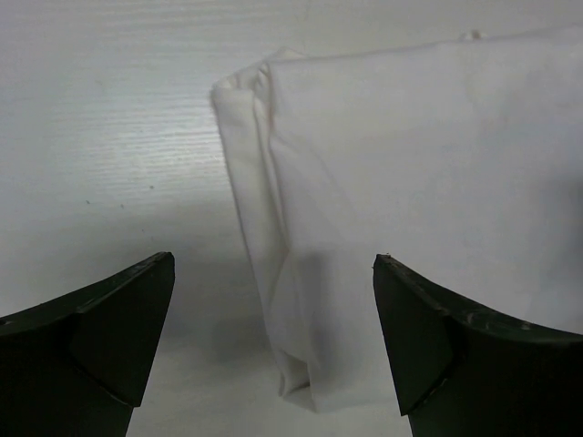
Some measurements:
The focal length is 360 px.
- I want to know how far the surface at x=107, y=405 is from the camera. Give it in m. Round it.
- I'd estimate 0.10 m.
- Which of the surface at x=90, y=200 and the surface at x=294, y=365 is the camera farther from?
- The surface at x=294, y=365, I'd say.
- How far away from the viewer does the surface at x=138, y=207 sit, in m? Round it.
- The camera is 0.22 m from the surface at x=138, y=207.
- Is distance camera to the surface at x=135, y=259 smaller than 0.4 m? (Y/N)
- Y
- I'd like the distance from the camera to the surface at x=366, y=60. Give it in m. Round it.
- It's roughly 0.24 m from the lens.
